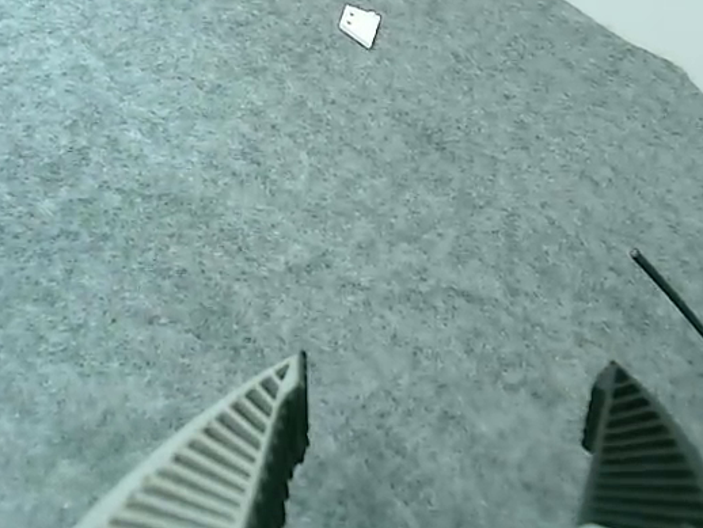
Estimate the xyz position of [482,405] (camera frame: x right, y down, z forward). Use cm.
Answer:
(4.2, 4.5, 19.8)

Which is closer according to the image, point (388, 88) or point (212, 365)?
point (212, 365)

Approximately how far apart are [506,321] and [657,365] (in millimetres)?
59

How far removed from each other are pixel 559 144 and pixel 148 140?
16.9 centimetres

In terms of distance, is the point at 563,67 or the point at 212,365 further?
the point at 563,67

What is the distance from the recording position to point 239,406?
4.27 inches

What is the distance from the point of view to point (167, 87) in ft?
0.748

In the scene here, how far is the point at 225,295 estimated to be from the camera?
0.635 ft

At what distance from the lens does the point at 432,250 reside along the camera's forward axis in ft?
0.733

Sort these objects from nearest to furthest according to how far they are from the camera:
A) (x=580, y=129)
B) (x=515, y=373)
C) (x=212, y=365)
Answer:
(x=212, y=365) < (x=515, y=373) < (x=580, y=129)

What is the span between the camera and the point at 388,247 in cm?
21.9

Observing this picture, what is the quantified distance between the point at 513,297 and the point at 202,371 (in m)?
0.111

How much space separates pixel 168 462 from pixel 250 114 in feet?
0.538

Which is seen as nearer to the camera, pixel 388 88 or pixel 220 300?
pixel 220 300

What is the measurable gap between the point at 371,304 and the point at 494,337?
0.045 metres

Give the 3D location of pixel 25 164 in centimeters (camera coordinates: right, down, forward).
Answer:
(-10.2, -3.1, 19.7)

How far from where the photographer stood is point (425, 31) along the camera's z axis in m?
0.284

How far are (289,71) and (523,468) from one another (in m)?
0.172

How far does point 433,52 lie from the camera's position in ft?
0.915

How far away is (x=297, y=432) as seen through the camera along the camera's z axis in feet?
0.377

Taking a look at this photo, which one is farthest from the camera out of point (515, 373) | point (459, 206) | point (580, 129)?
point (580, 129)

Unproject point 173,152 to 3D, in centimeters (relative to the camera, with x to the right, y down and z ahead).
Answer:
(-6.1, -3.8, 21.5)

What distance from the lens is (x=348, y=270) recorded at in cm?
21.0
